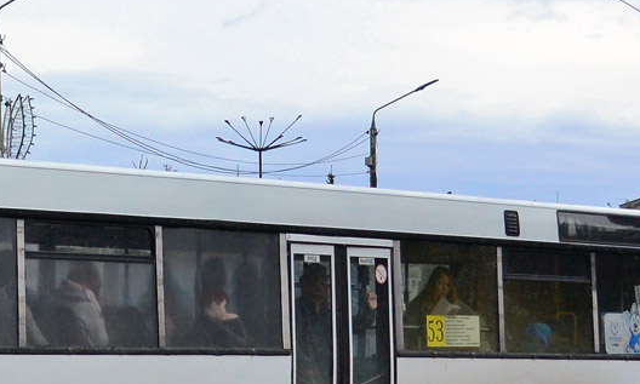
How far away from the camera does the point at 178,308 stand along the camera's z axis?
12563 millimetres

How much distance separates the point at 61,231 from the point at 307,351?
7.76 ft

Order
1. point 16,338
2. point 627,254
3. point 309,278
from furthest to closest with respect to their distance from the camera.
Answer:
point 627,254 → point 309,278 → point 16,338

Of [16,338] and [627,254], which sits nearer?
[16,338]

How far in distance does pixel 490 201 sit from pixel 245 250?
108 inches

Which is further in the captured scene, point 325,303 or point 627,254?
point 627,254

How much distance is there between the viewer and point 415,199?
47.5ft

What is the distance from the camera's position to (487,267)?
14.9 m

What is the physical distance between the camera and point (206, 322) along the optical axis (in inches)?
502

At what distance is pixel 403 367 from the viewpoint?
14.1 m

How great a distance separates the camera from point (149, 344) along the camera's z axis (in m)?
12.3

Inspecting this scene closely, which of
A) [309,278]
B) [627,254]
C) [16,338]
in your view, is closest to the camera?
[16,338]

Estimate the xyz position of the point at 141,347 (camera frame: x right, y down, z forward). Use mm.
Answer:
(-1170, 1016, 12226)

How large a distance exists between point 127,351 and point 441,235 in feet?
11.1

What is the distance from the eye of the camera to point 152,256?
12407 mm

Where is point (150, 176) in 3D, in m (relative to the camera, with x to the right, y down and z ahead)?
(-1.12, -0.10, 12.39)

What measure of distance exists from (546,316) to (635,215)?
1771 millimetres

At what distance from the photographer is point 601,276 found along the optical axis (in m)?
16.0

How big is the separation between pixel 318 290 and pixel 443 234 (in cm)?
142

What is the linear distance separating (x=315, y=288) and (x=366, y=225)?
73cm

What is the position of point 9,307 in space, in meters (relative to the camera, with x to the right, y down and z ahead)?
(-1.92, 0.71, 11.48)

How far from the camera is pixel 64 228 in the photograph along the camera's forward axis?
1191cm

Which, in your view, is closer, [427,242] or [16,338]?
[16,338]
